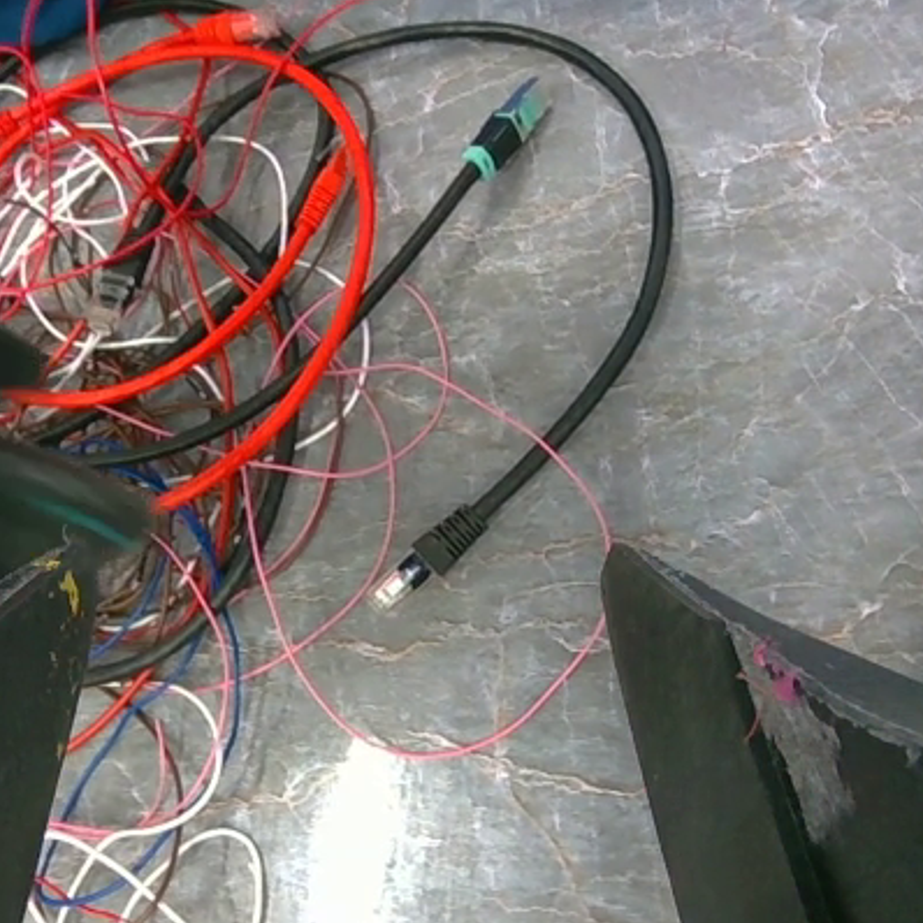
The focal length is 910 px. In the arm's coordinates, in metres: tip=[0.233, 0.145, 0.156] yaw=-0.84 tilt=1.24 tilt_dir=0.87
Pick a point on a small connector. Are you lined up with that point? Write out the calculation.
Small connector: at (511, 126)
Spot straight below the gripper: (526, 661)
Gap right in the image ~ 0.011 m
Gap up in the image ~ 0.179 m
Image right, in the arm's axes = (cos(yaw), sin(yaw)) = (cos(-0.84), sin(-0.84)) = (0.667, -0.745)
Image up, in the arm's axes = (-sin(yaw), cos(yaw)) = (0.745, 0.667)
Move = gap right * image right + gap up * image up = 0.011 * (0.667, -0.745) + 0.179 * (0.745, 0.667) = (0.141, 0.111) m
Target = tip + move = (0.233, 0.145) + (0.141, 0.111) = (0.374, 0.256) m
Length of the move = sqrt(0.141**2 + 0.111**2) = 0.179 m
Lined up (within 0.02 m)? 0.179 >= 0.02, so no
